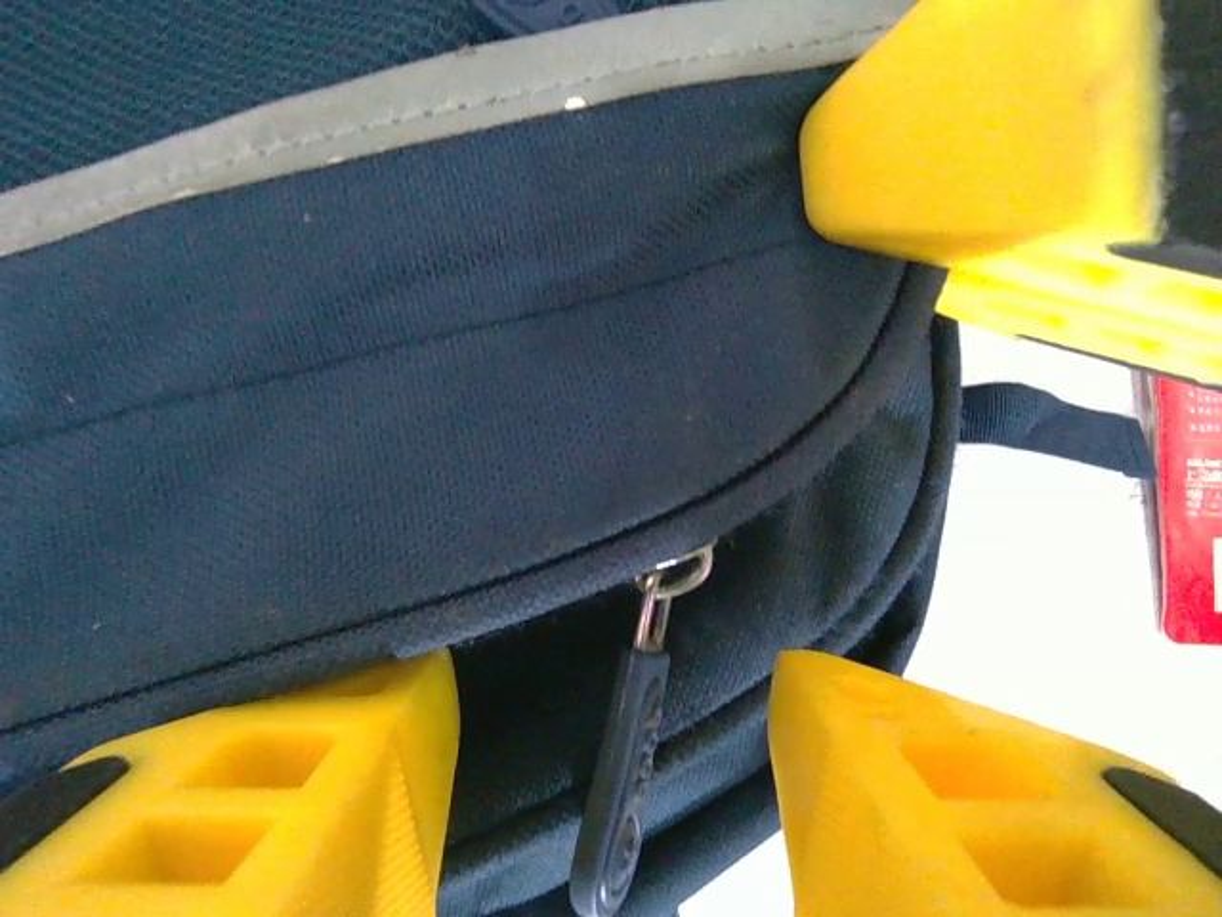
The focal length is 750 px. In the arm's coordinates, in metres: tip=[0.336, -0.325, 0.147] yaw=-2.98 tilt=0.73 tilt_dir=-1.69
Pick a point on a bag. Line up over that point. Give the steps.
Bag: pixel (409, 335)
Spot straight below the gripper: (615, 687)
Gap right in the image ≈ -0.027 m
Gap up in the image ≈ 0.040 m
Image right, in the arm's axes = (cos(yaw), sin(yaw)) = (cos(-2.98), sin(-2.98)) = (-0.987, -0.161)
Image up, in the arm's axes = (-sin(yaw), cos(yaw)) = (0.161, -0.987)
Move = gap right * image right + gap up * image up = -0.027 * (-0.987, -0.161) + 0.040 * (0.161, -0.987) = (0.033, -0.035) m
Target = tip + move = (0.336, -0.325) + (0.033, -0.035) = (0.369, -0.360) m
Length of the move = sqrt(0.033^2 + (-0.035)^2) = 0.048 m
Lined up to begin with (within 0.02 m)? 0.048 >= 0.02, so no
